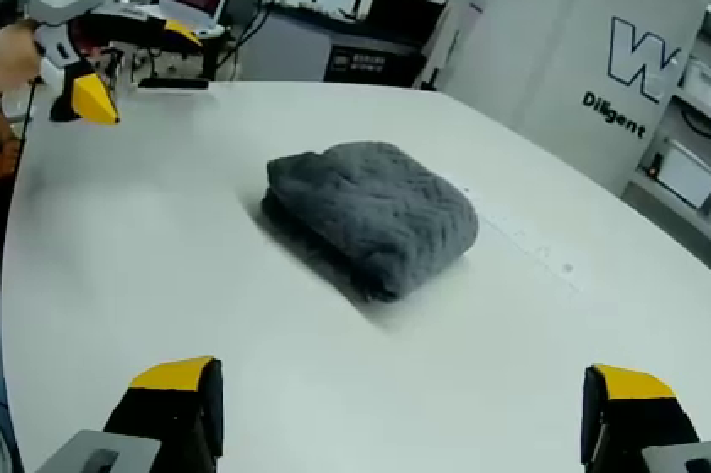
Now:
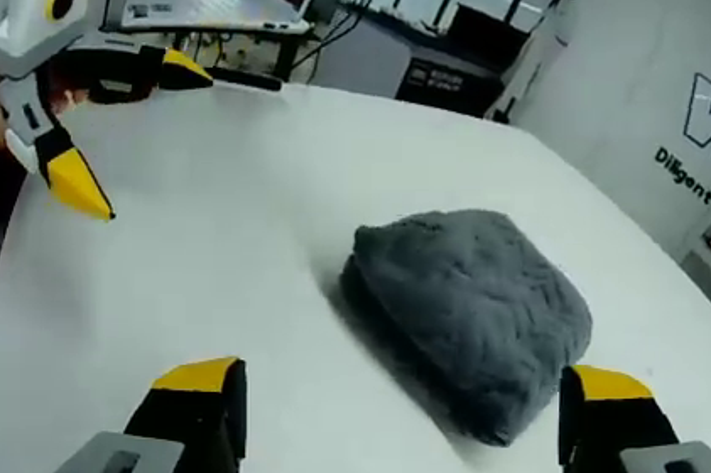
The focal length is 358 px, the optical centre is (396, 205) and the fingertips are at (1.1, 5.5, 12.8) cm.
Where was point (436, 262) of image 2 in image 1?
[329, 176]
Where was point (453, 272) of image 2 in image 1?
[343, 183]
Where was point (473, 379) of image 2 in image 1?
[357, 246]
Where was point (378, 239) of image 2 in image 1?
[281, 165]
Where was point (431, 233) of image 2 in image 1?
[323, 157]
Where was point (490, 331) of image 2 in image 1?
[370, 214]
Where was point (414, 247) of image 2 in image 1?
[308, 166]
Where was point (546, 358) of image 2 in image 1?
[422, 233]
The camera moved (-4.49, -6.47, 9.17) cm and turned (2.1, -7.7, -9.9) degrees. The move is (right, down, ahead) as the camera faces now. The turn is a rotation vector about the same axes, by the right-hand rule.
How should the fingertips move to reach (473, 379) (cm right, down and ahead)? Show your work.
In image 1: (357, 246)
Lens distortion: too large to triangulate
Estimated depth ≈ 19.9 cm
Right of the camera ≈ 4.7 cm
Down from the camera ≈ 10.7 cm
From the fingertips = (right, down, depth) − fingertips = (4.7, 10.7, 19.9) − (1.1, 5.5, 12.8) = (3.6, 5.2, 7.1) cm
Would the fingertips close on that exact spot? no
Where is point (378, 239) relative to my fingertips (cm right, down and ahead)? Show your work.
In image 1: (281, 165)
Lens distortion: small
Corrected for the turn = (281, 165) rotated by (-2.1, 7.7, 9.9) degrees = (339, 165)
Shift in y = 165 − 239 = -74 px
Pixels from centre = 165 − 205 = -40 px
Depth = (focal length × move down − pixels from centre × move ahead) / shift = (358 × (-6.47) − (-40) × 9.17) / (-74) = (-2316.26 − (-366.8)) / (-74) = -1949.46 / (-74) = 26.3 cm
Right of the camera = (x − centre x) × depth / focal length = (378 − 396) × 26.3 / 358 = -1.3 cm
Down from the camera = (y − centre y) × depth / focal length = (239 − 205) × 26.3 / 358 = 2.5 cm
From the fingertips = (right, down, depth) − fingertips = (-1.3, 2.5, 26.3) − (1.1, 5.5, 12.8) = (-2.4, -3.0, 13.5) cm
Would the fingertips close on that exact spot? no
